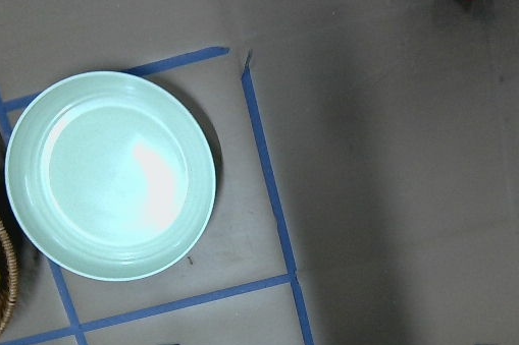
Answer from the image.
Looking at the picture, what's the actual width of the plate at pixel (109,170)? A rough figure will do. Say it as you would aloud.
eight inches
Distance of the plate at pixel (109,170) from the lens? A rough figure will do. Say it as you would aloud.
eighteen inches
